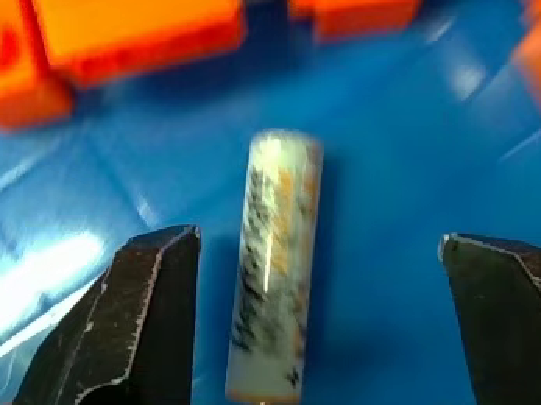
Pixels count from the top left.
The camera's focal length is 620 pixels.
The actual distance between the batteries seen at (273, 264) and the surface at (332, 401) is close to 27 mm.
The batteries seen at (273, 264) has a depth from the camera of 107 mm.
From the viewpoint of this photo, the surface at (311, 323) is 112 mm away.
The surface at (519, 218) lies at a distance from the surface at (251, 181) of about 50 mm.
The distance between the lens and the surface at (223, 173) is 116 mm.
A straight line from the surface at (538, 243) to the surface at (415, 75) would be 39 mm long.
